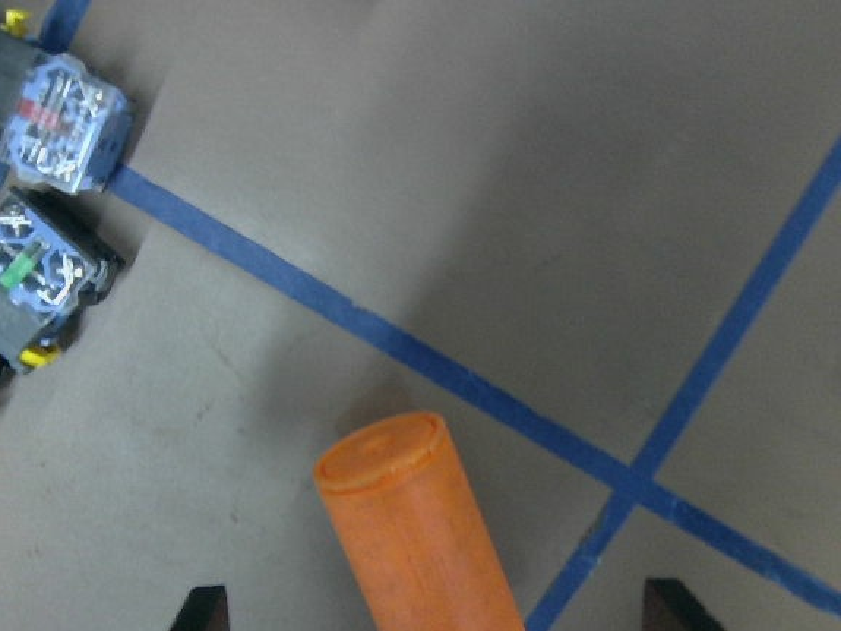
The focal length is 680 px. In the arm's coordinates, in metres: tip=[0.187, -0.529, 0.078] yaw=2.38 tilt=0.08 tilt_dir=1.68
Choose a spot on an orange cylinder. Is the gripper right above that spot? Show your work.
Orange cylinder: pixel (394, 486)
Spot straight below the gripper: (410, 522)
Error right in the image ~ -0.004 m
Error up in the image ~ 0.011 m
Image right, in the arm's axes = (cos(yaw), sin(yaw)) = (cos(2.38), sin(2.38)) = (-0.724, 0.690)
Image up, in the arm's axes = (-sin(yaw), cos(yaw)) = (-0.690, -0.724)
Move = error right * image right + error up * image up = -0.004 * (-0.724, 0.690) + 0.011 * (-0.690, -0.724) = (-0.005, -0.011) m
Target = tip + move = (0.187, -0.529) + (-0.005, -0.011) = (0.182, -0.540) m
Distance to move = sqrt((-0.005)**2 + (-0.011)**2) = 0.012 m
Lined up (within 0.02 m)? 0.012 < 0.02, so yes
